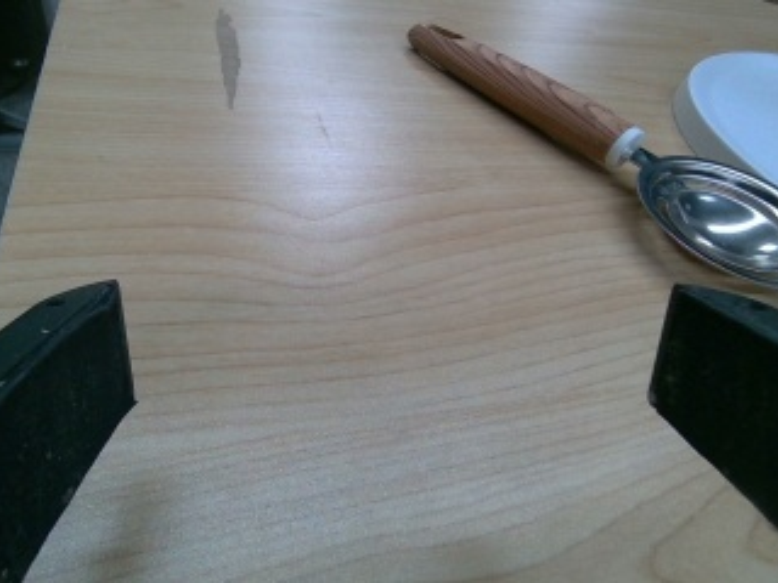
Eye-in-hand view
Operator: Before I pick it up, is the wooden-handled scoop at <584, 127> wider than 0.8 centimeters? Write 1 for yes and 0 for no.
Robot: 1
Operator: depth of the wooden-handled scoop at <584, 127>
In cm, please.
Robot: It's roughly 21.0 centimeters from the lens.
